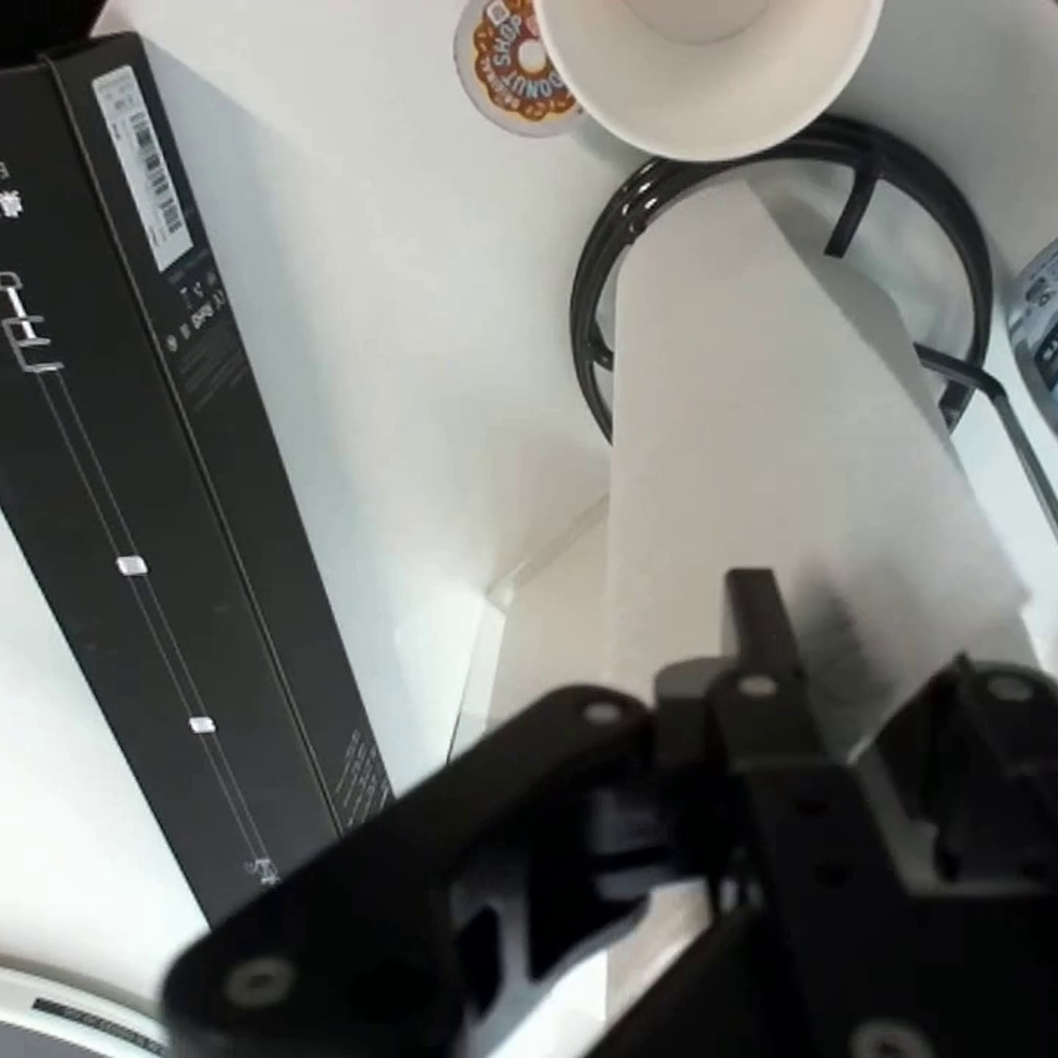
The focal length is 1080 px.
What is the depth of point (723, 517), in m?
0.21
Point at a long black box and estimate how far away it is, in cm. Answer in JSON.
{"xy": [6, 163], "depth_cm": 35.0}
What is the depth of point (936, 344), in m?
0.44
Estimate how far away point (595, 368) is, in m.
0.45
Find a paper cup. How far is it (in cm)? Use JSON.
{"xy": [706, 78], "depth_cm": 35.2}
